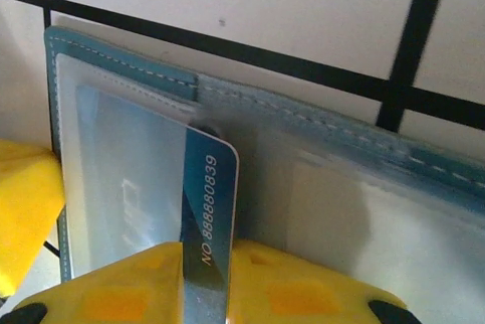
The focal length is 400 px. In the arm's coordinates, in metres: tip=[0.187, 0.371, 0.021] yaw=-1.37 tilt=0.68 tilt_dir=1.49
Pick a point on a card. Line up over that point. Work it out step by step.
Card: at (211, 191)
Going straight down, the gripper lands at: (204, 262)
Gap right in the picture ~ 0.005 m
Gap up in the picture ~ 0.021 m
Picture right, in the arm's axes = (cos(yaw), sin(yaw)) = (cos(-1.37), sin(-1.37)) = (0.199, -0.980)
Picture up, in the arm's axes = (-sin(yaw), cos(yaw)) = (0.980, 0.199)
Move = gap right * picture right + gap up * picture up = 0.005 * (0.199, -0.980) + 0.021 * (0.980, 0.199) = (0.022, -0.001) m
New position = tip + move = (0.187, 0.371) + (0.022, -0.001) = (0.209, 0.370) m
Distance to move = sqrt(0.022**2 + (-0.001)**2) = 0.022 m
Lined up to begin with (within 0.02 m)? 0.022 >= 0.02, so no
